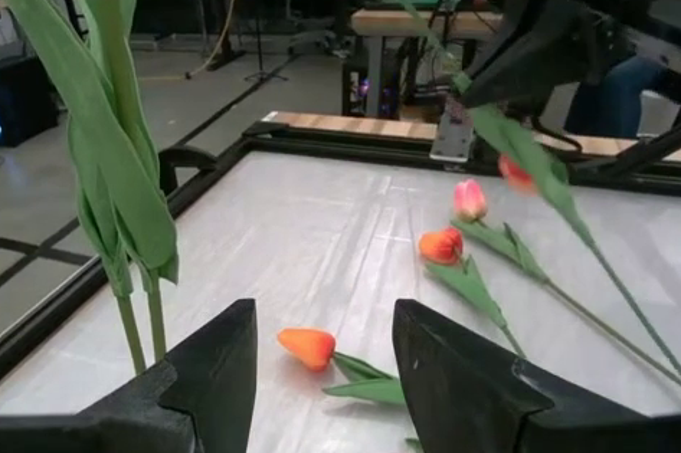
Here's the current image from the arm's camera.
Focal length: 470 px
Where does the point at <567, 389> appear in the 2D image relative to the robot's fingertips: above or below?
In the 2D image, the point at <567, 389> is below the robot's fingertips.
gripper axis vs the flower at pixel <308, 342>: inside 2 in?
No
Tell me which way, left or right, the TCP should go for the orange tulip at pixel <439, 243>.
My answer: right.
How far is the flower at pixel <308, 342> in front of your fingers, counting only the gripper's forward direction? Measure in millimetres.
220 mm.
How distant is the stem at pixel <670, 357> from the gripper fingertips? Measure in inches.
15.5 in from the fingertips.
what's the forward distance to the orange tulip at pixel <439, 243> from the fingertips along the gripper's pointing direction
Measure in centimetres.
34.4 cm.
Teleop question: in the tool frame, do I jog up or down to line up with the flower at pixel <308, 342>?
Move down.
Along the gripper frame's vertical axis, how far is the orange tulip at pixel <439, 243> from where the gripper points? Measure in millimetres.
Move 107 mm down.
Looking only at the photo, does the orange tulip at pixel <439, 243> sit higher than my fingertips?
Yes.
